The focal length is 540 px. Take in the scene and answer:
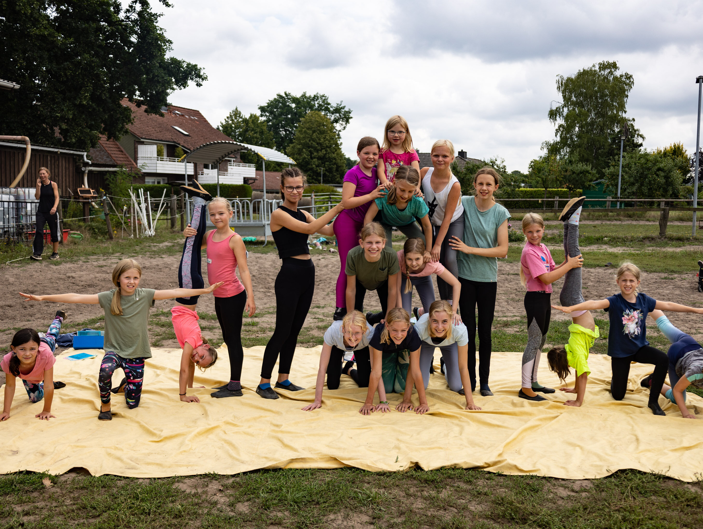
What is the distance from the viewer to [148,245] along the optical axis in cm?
1468

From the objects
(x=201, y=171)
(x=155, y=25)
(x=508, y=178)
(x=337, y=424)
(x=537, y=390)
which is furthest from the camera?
(x=201, y=171)

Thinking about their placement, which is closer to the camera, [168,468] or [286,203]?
[168,468]

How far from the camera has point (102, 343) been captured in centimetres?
628

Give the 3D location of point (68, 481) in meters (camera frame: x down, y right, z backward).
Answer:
(1.30, -1.70, -3.26)

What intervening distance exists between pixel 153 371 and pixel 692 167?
44.6 m

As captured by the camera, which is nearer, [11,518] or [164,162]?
[11,518]

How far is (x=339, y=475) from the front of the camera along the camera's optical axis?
3.35 meters

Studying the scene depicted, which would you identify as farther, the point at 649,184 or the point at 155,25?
the point at 649,184

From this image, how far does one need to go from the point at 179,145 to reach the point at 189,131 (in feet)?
12.8

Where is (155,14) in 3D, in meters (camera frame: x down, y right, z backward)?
(-9.37, -7.35, -20.42)

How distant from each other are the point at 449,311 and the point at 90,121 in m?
19.1

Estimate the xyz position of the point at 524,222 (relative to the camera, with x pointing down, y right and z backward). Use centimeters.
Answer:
(-36, 150, -473)

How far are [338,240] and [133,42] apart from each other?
62.1ft

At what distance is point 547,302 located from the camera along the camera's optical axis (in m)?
4.73

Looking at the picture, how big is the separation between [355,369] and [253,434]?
1.67 metres

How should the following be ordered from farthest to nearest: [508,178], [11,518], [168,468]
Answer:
[508,178]
[168,468]
[11,518]

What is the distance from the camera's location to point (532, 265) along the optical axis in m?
4.67

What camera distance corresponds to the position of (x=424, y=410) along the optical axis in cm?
441

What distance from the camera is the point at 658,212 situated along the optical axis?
25.5 metres

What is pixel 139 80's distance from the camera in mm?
20859

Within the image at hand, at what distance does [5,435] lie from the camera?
3.84m

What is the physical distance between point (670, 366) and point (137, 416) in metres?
4.31
